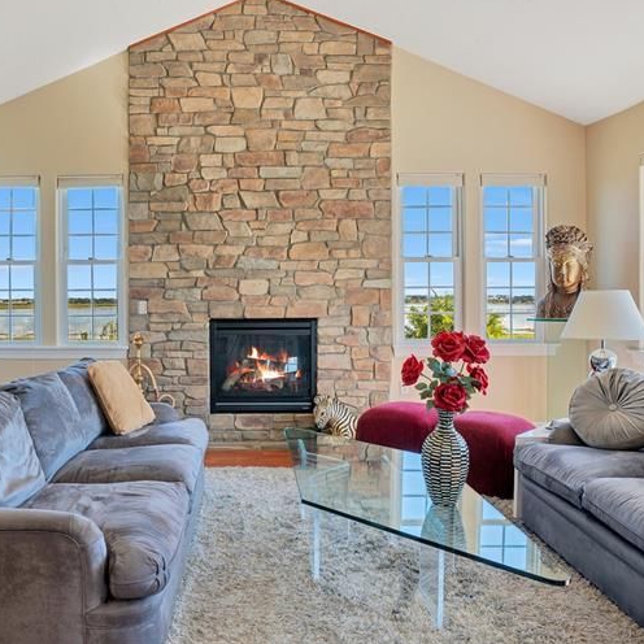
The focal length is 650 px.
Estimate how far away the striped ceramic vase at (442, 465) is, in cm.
265.4
